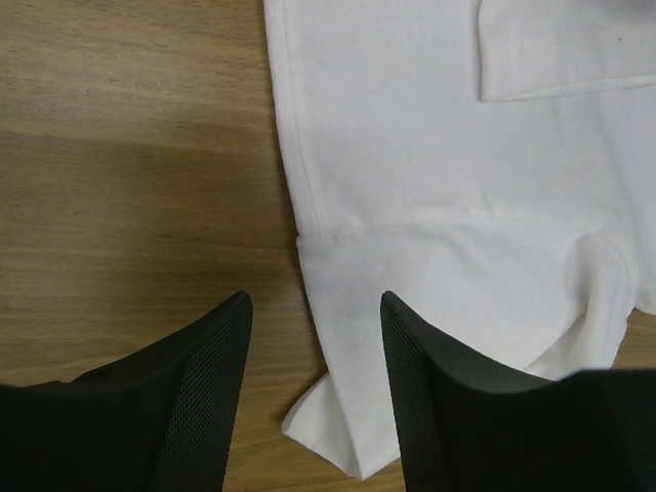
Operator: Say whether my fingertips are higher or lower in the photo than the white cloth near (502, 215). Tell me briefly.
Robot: The fingertips are lower in the photo.
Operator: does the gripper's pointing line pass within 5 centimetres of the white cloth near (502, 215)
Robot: no
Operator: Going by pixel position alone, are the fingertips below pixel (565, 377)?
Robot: No.
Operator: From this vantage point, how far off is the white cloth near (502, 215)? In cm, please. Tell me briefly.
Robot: 20.9 centimetres.
